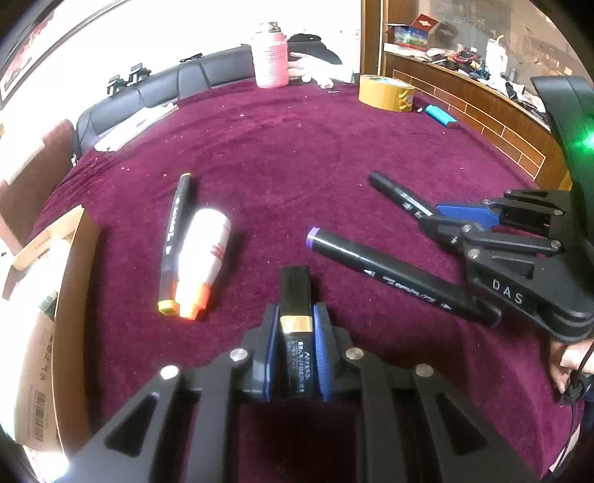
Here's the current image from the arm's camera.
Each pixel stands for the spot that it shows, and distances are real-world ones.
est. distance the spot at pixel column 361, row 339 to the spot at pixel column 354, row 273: 44 millimeters
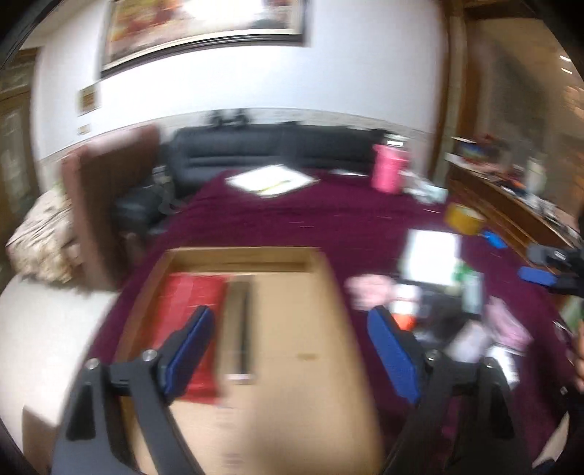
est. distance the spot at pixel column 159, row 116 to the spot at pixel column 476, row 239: 2149 millimeters
